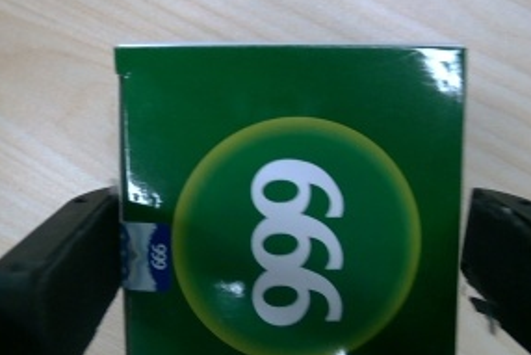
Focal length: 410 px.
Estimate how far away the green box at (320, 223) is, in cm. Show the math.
True span ≈ 6.7 cm
Edge pixels: (125, 223), (457, 223)
Span in the image = 457 − 125 = 332 px
Distance from the camera = focal length × true span ÷ span in the image = 410 × 6.7 ÷ 332 = 8.3 cm
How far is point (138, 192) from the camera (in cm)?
8.1
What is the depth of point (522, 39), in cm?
16.0
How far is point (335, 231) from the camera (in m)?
0.081
